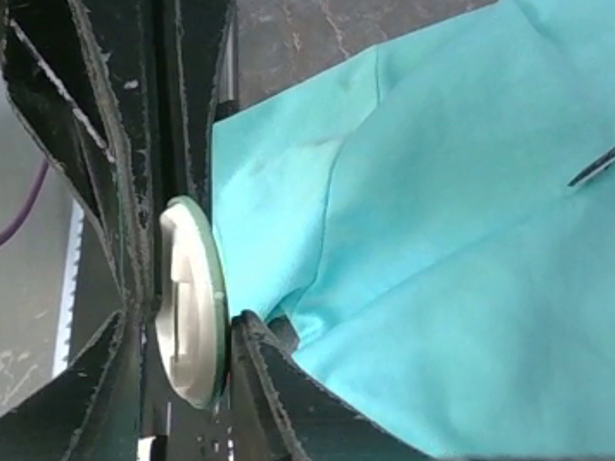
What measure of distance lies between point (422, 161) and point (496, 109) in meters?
0.039

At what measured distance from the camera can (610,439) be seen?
0.284 metres

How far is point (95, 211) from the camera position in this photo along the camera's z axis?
177mm

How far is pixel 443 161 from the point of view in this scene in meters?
0.353

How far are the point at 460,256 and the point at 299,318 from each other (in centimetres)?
8.1

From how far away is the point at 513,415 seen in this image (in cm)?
29.7

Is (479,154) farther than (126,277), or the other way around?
(479,154)

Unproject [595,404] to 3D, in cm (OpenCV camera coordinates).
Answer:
(10.4, 6.4, 29.1)

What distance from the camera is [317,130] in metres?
0.421

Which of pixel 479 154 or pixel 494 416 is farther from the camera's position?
pixel 479 154

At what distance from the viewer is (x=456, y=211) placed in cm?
34.7

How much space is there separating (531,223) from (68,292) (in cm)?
27.9

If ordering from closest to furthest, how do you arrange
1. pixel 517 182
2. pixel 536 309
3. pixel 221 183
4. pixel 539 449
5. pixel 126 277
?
1. pixel 126 277
2. pixel 539 449
3. pixel 536 309
4. pixel 517 182
5. pixel 221 183

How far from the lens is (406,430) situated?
0.999 feet

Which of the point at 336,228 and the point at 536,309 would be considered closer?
the point at 536,309

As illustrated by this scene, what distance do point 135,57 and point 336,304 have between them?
0.734 ft

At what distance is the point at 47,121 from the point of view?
0.600ft

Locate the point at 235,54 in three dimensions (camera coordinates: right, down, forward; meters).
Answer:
(-0.048, -0.116, 0.492)

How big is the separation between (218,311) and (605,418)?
20.4 centimetres

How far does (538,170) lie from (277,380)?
0.262 m

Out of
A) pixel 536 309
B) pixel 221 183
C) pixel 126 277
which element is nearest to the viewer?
pixel 126 277

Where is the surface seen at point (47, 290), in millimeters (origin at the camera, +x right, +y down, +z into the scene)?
(-170, 39, 469)

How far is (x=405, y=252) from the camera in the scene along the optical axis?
35.1cm
